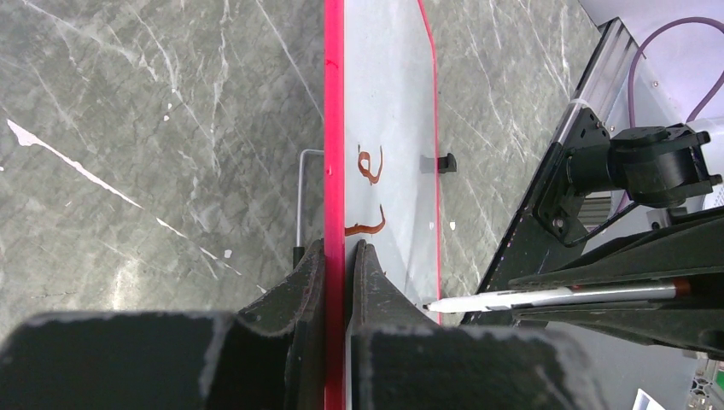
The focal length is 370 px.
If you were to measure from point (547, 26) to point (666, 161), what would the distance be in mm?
258

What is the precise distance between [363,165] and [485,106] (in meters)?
0.357

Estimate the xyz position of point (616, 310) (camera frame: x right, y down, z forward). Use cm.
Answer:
(11.7, 4.7, 16.6)

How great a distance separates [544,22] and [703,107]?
1.213ft

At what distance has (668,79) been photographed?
2.077ft

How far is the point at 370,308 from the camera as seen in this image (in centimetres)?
8.1

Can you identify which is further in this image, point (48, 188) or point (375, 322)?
point (48, 188)

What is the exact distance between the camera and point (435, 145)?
0.383 m

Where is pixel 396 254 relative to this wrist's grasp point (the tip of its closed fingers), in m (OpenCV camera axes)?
(0.026, 0.009, 0.061)

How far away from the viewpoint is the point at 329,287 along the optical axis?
121 millimetres

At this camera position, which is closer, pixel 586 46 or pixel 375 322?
pixel 375 322

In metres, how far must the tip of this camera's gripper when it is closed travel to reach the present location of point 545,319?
0.118

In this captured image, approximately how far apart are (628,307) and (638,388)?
21.91 inches

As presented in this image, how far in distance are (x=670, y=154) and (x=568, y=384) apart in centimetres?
46.5

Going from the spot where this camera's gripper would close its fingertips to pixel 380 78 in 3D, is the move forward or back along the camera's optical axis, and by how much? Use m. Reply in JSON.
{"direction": "forward", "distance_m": 0.035}

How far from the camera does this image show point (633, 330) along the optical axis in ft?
0.540

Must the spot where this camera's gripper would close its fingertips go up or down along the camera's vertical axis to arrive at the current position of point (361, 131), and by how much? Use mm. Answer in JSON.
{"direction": "up", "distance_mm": 49}

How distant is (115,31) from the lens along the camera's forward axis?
285 millimetres

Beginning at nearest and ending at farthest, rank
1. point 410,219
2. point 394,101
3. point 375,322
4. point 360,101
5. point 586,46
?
1. point 375,322
2. point 360,101
3. point 394,101
4. point 410,219
5. point 586,46

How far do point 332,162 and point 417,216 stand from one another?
156mm

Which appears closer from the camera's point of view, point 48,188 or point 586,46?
point 48,188

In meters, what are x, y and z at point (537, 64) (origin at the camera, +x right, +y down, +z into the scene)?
(0.244, -0.197, 0.505)

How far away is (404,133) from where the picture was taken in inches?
9.36

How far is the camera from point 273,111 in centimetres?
33.7

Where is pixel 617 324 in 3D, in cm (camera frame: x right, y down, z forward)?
(11.7, 5.3, 16.7)

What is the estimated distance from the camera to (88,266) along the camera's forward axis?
10.60 inches

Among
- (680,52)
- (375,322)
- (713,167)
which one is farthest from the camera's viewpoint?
(680,52)
